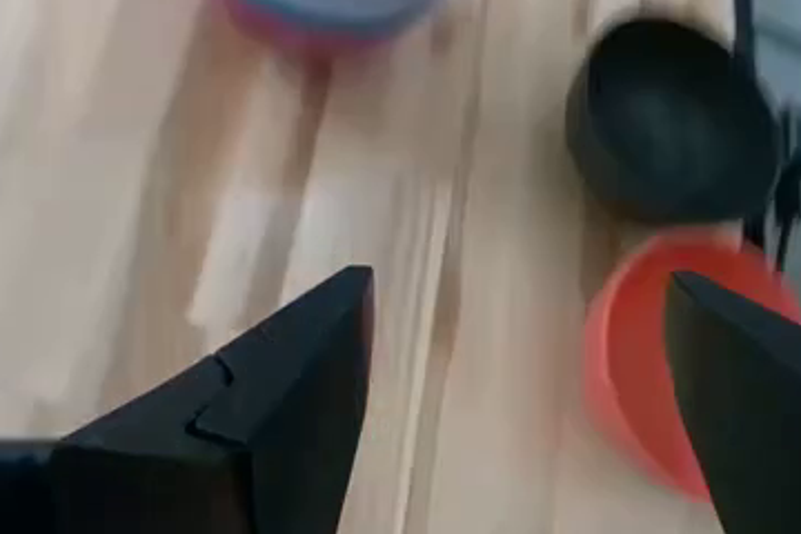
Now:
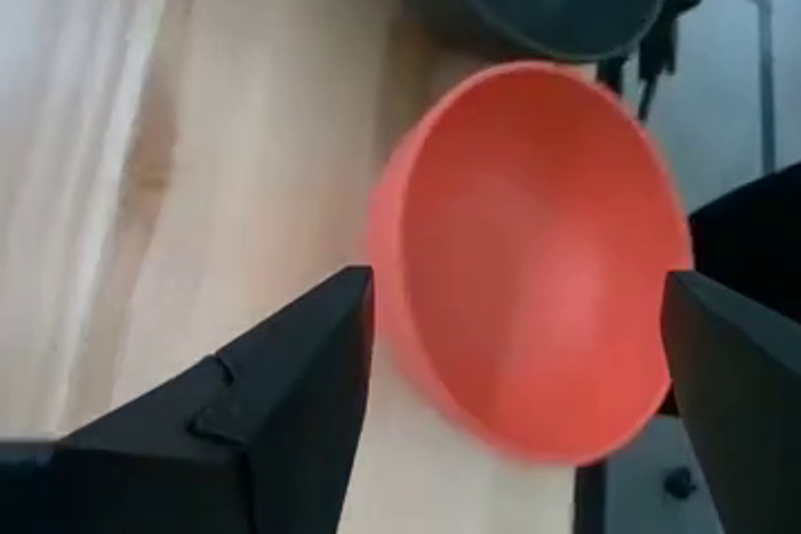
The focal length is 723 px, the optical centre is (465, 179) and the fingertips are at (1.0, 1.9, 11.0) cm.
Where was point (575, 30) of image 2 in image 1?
[716, 198]
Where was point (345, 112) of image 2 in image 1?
[560, 281]
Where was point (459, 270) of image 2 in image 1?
[645, 383]
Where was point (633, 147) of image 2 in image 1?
[765, 283]
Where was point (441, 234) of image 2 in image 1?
[631, 359]
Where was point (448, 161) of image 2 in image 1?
[631, 309]
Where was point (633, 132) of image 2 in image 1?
[763, 272]
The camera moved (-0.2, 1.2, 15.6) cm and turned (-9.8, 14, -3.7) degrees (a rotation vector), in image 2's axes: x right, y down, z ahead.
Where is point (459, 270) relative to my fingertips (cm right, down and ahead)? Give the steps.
Same point in image 1: (645, 383)
Lens distortion: small, but the point shifts too little to triangulate reliably
Estimated depth: about 31.3 cm
Right of the camera = (x - centre x) * depth / focal length = (459 - 465) * 31.3 / 723 = -0.3 cm
Down from the camera = (y - centre y) * depth / focal length = (270 - 179) * 31.3 / 723 = 3.9 cm
From the fingertips = (right, down, depth) - fingertips = (-0.3, 3.9, 31.3) - (1.0, 1.9, 11.0) = (-1.3, 2.0, 20.3) cm
Between the fingers? no
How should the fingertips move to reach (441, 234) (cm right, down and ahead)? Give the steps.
Same point in image 1: (631, 359)
Lens distortion: small
Without the rotation = (631, 359) rotated by (9.8, -14, 3.7) degrees = (442, 233)
Disparity in x = 442 - 441 = 1 px, too small to triangulate
Estimated depth: about 30.9 cm
Right of the camera = (x - centre x) * depth / focal length = (441 - 465) * 30.9 / 723 = -1.0 cm
Down from the camera = (y - centre y) * depth / focal length = (234 - 179) * 30.9 / 723 = 2.4 cm
From the fingertips = (right, down, depth) - fingertips = (-1.0, 2.4, 30.9) - (1.0, 1.9, 11.0) = (-2.0, 0.5, 19.9) cm
Between the fingers? no
